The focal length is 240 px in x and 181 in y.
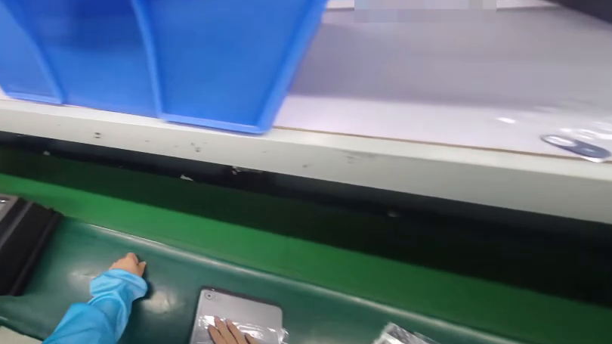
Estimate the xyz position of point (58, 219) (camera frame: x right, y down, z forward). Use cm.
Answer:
(-58.0, 15.3, 42.1)

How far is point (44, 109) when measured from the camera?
0.19 metres

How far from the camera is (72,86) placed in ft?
0.64

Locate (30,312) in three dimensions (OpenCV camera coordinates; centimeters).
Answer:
(-50.8, 40.0, 26.6)

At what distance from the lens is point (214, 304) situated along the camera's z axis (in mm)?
458

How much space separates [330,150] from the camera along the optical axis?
26.6cm

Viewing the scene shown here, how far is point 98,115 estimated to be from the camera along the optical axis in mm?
215

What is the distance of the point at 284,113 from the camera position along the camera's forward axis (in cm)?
42.6

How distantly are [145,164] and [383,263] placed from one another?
0.73 m

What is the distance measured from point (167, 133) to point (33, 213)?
0.49 metres

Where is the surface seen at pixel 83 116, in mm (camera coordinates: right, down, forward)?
(-218, -96, 207)

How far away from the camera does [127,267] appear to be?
15.78 inches

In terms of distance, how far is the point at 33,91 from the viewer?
18.7 centimetres

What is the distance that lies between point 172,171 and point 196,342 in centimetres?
59.3

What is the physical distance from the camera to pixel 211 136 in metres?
0.24

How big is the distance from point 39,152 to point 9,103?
0.72 meters
